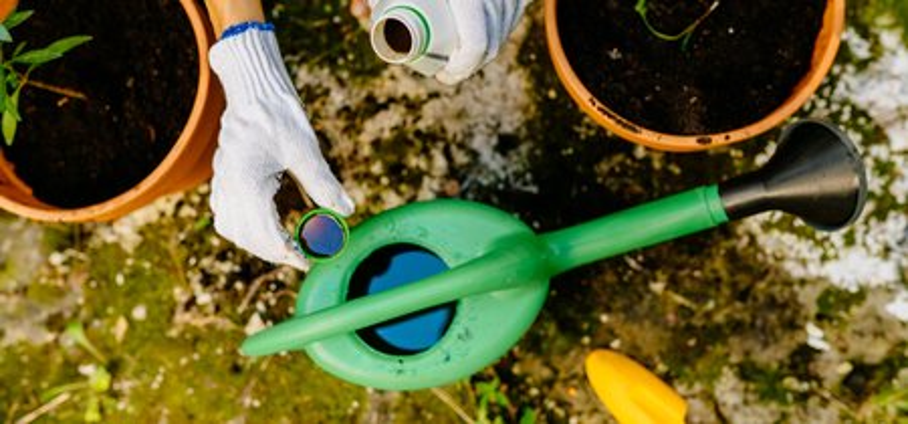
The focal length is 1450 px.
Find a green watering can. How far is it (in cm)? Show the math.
Location: (503, 271)
Opposite edges: (243, 350), (860, 162)
Size in the image = √((860 - 243)² + (350 - 162)²) = 645 px
Physical size ≈ 52.6 cm
Depth = focal length · physical size / size in the image = 1450 · 52.6 / 645 = 118.2 cm
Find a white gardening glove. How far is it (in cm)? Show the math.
Location: (263, 148)
Opposite edges: (249, 25), (277, 261)
Size in the image = √((277 - 249)² + (261 - 25)²) = 238 px
Physical size ≈ 17.9 cm
Depth = focal length · physical size / size in the image = 1450 · 17.9 / 238 = 109.1 cm
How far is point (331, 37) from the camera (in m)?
1.335
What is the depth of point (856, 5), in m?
1.289
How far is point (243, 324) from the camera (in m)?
1.332
